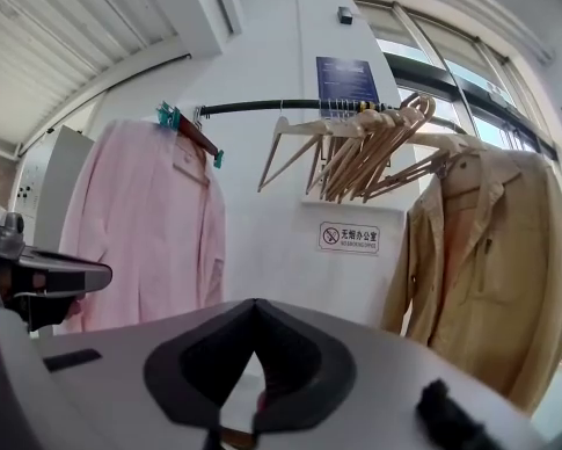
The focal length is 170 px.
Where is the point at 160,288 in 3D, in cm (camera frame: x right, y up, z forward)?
(-24.2, -13.5, 29.8)

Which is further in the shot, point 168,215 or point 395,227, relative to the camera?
point 395,227

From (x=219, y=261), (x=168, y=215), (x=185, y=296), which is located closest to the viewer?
(x=168, y=215)

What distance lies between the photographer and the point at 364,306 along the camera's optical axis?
651mm

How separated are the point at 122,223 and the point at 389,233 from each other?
848mm

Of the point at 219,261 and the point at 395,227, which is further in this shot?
the point at 395,227

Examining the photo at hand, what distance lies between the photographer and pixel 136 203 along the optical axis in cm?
26.0

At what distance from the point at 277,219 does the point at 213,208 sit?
0.272m

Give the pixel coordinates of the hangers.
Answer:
(367, 146)

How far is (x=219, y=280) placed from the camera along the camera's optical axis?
0.553m

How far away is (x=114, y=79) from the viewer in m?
0.858

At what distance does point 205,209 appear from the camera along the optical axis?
1.587 feet

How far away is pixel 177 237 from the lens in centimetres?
36.7

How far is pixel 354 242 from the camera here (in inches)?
26.82

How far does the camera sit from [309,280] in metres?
0.675

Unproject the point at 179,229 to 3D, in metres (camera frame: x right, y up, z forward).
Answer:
(-0.242, -0.012, 0.374)

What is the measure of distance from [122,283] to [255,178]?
61.6 centimetres

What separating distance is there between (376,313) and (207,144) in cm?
87.0
